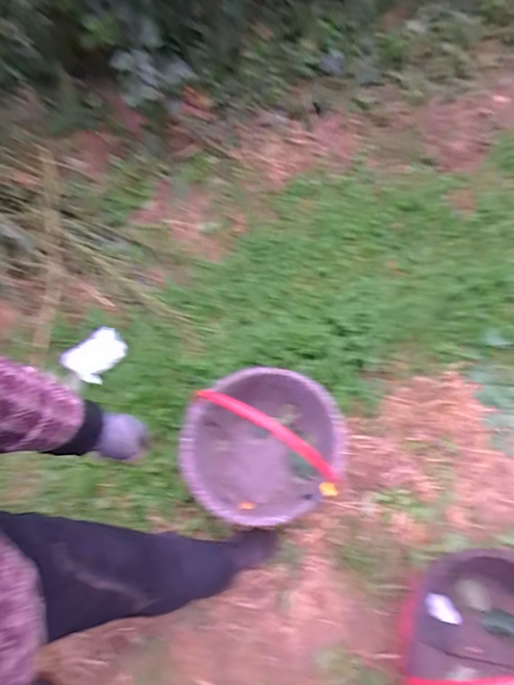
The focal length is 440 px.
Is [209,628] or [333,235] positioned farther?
[333,235]

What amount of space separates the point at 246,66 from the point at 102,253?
1.024m

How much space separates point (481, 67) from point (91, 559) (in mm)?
2506

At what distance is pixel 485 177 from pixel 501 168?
9.1cm

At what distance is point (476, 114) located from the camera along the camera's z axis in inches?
72.76

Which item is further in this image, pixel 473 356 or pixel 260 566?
pixel 473 356

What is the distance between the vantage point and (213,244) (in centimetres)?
163.2

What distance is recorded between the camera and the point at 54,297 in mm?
1570

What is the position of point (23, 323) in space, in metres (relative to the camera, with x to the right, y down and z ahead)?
(-0.838, -0.066, 1.587)

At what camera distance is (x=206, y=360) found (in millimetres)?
1279

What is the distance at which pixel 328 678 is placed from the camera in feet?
3.160

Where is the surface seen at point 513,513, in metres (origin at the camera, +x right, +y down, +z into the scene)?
(0.678, 0.451, 1.121)

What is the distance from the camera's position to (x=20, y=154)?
195.5 cm

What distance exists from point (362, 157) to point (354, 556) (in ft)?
4.889

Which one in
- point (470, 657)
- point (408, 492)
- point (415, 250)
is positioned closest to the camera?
point (470, 657)

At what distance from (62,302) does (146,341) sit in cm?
37.1

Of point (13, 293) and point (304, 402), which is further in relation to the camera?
point (13, 293)

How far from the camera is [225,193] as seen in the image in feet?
5.732

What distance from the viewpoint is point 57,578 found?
53.9 cm

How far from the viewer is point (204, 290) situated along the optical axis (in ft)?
4.976

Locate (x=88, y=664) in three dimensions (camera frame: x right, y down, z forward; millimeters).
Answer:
(-400, 764, 1016)

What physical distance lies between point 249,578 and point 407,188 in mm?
1454

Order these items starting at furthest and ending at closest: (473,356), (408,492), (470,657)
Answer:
(473,356)
(408,492)
(470,657)
